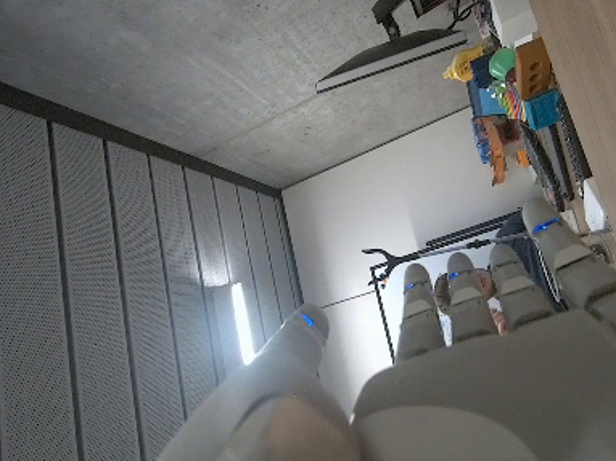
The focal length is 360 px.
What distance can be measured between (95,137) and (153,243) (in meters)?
0.467

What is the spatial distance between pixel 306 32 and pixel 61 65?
867 mm

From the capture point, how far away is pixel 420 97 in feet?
6.497

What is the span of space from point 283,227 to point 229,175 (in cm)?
52.5

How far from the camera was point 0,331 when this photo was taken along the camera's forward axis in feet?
4.172

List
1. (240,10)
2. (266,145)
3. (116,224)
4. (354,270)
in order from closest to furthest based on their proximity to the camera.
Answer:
(240,10) < (116,224) < (266,145) < (354,270)

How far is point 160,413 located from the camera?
156.1 cm

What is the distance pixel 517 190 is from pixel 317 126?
49.18 inches

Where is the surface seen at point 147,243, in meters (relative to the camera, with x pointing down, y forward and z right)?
(0.058, 1.775, -0.698)

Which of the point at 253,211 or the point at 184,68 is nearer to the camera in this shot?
the point at 184,68

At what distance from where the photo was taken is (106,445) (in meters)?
1.377

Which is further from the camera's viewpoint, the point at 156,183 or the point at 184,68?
the point at 156,183

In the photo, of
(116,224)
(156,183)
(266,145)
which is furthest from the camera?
(266,145)

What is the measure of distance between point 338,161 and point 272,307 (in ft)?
3.360

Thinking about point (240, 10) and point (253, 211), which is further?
point (253, 211)

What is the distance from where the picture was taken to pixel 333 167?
2.610m

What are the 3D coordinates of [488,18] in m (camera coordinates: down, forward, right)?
(-0.508, 0.873, 0.468)

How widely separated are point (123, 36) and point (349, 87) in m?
0.923

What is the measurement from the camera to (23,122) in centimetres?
153.9

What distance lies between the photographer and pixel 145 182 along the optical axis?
1.876 metres

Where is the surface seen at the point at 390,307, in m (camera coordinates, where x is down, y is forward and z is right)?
(0.418, 2.031, 0.488)

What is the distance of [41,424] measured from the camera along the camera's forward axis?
1.260 meters

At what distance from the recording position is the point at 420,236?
7.321 ft
